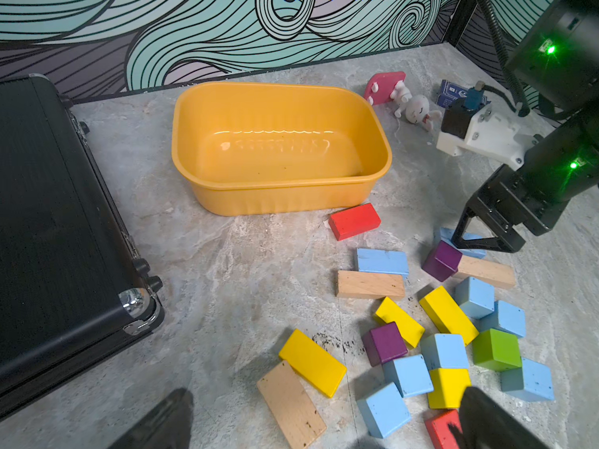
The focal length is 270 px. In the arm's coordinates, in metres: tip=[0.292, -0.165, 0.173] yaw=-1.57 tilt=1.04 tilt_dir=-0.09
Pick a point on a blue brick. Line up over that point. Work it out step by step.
Blue brick: at (385, 412)
Going straight down, the gripper lands at: (300, 411)
Offset right in the image ~ 0.070 m
Offset up in the image ~ 0.000 m
Image right, in the arm's axes = (cos(yaw), sin(yaw)) = (cos(-1.57), sin(-1.57)) = (0.001, -1.000)
Image up, in the arm's axes = (-sin(yaw), cos(yaw)) = (1.000, 0.001)
Move = offset right * image right + offset up * image up = 0.070 * (0.001, -1.000) + 0.000 * (1.000, 0.001) = (0.000, -0.070) m
Goal = tip + move = (0.292, -0.165) + (0.000, -0.070) = (0.292, -0.235) m
Distance to move = sqrt(0.000**2 + (-0.070)**2) = 0.070 m
Lined up to begin with (within 0.02 m)? 0.070 >= 0.02, so no
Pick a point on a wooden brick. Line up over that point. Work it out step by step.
Wooden brick: at (289, 402)
Going straight down, the gripper lands at: (300, 411)
Offset right in the image ~ -0.009 m
Offset up in the image ~ 0.006 m
Image right, in the arm's axes = (cos(yaw), sin(yaw)) = (cos(-1.57), sin(-1.57)) = (0.001, -1.000)
Image up, in the arm's axes = (-sin(yaw), cos(yaw)) = (1.000, 0.001)
Move = offset right * image right + offset up * image up = -0.009 * (0.001, -1.000) + 0.006 * (1.000, 0.001) = (0.006, 0.009) m
Goal = tip + move = (0.292, -0.165) + (0.006, 0.009) = (0.298, -0.156) m
Distance to move = sqrt(0.006**2 + 0.009**2) = 0.011 m
Lined up to begin with (within 0.02 m)? 0.011 < 0.02, so yes
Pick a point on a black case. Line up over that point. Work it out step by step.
Black case: at (44, 261)
Going straight down, the gripper lands at: (300, 411)
Offset right in the image ~ -0.199 m
Offset up in the image ~ 0.089 m
Image right, in the arm's axes = (cos(yaw), sin(yaw)) = (cos(-1.57), sin(-1.57)) = (0.001, -1.000)
Image up, in the arm's axes = (-sin(yaw), cos(yaw)) = (1.000, 0.001)
Move = offset right * image right + offset up * image up = -0.199 * (0.001, -1.000) + 0.089 * (1.000, 0.001) = (0.089, 0.199) m
Goal = tip + move = (0.292, -0.165) + (0.089, 0.199) = (0.381, 0.034) m
Distance to move = sqrt(0.089**2 + 0.199**2) = 0.218 m
Lined up to begin with (within 0.02 m)? 0.218 >= 0.02, so no
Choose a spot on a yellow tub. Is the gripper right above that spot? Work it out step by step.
Yellow tub: at (276, 148)
Going straight down, the gripper lands at: (300, 411)
Offset right in the image ~ -0.049 m
Offset up in the image ~ 0.306 m
Image right, in the arm's axes = (cos(yaw), sin(yaw)) = (cos(-1.57), sin(-1.57)) = (0.001, -1.000)
Image up, in the arm's axes = (-sin(yaw), cos(yaw)) = (1.000, 0.001)
Move = offset right * image right + offset up * image up = -0.049 * (0.001, -1.000) + 0.306 * (1.000, 0.001) = (0.306, 0.049) m
Goal = tip + move = (0.292, -0.165) + (0.306, 0.049) = (0.598, -0.116) m
Distance to move = sqrt(0.306**2 + 0.049**2) = 0.310 m
Lined up (within 0.02 m)? 0.310 >= 0.02, so no
